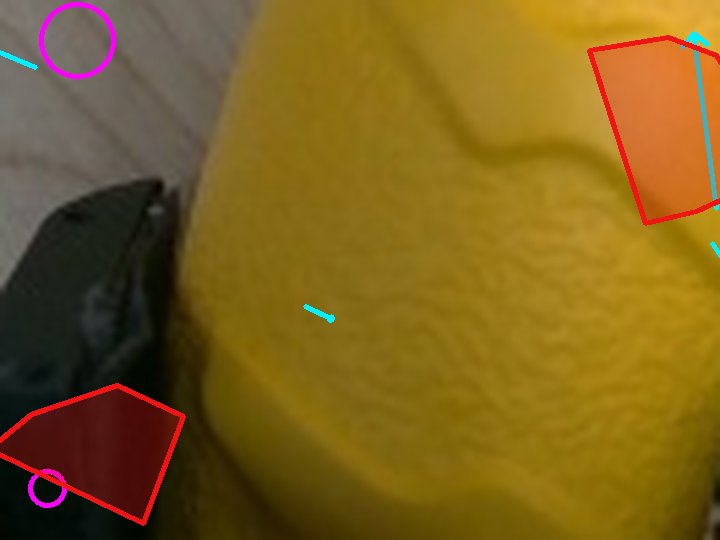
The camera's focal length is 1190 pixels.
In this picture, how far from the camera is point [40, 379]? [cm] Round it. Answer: around 7 centimeters
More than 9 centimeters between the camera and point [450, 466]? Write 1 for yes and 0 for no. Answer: 0
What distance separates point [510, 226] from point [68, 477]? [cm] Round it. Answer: around 3 centimeters
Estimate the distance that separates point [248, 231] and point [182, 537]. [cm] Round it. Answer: around 2 centimeters
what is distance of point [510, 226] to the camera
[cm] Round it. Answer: around 6 centimeters
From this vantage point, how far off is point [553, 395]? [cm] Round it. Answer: around 6 centimeters
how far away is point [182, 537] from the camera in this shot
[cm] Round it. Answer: around 7 centimeters
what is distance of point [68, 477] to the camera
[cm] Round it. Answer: around 7 centimeters
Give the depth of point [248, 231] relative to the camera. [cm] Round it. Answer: around 7 centimeters
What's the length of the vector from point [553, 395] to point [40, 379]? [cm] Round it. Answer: around 3 centimeters
